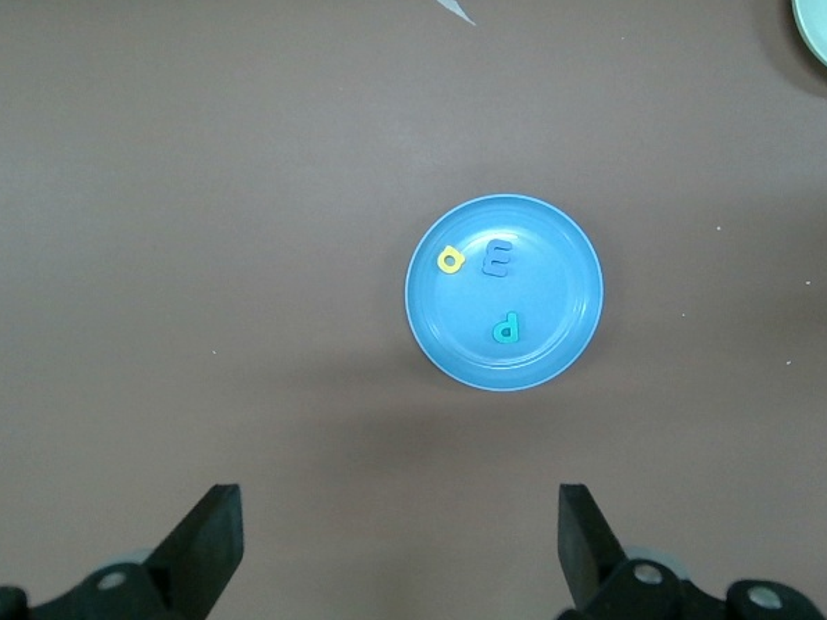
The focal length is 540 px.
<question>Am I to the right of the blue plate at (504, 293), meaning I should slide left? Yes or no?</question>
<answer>No</answer>
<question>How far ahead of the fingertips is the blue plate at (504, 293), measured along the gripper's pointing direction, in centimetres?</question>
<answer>Approx. 39.2 cm</answer>
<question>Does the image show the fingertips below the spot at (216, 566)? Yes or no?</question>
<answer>No</answer>
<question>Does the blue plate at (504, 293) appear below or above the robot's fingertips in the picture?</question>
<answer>Above</answer>
